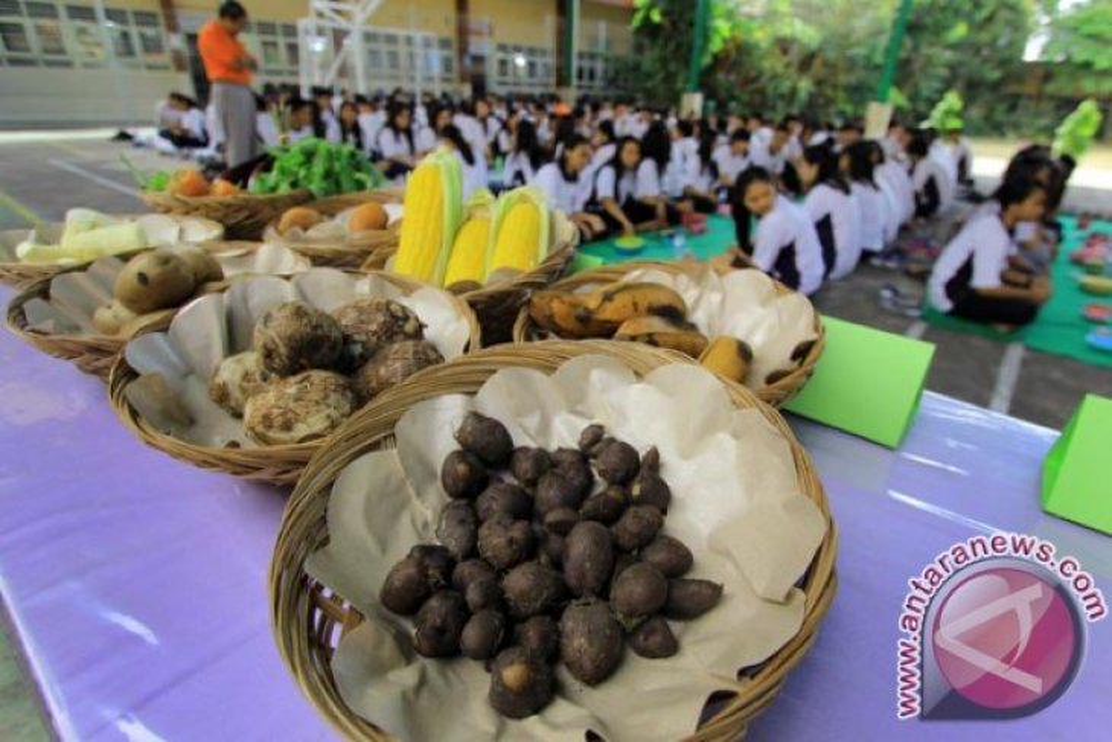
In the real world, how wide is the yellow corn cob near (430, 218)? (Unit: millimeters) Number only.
56

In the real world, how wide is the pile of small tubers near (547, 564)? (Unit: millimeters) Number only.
167

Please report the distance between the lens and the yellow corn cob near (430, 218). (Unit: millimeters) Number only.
751

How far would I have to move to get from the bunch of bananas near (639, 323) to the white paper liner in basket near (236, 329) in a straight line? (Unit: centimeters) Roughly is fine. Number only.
33

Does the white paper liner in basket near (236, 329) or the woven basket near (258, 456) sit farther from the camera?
white paper liner in basket

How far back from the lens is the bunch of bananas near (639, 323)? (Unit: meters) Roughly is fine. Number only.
0.57

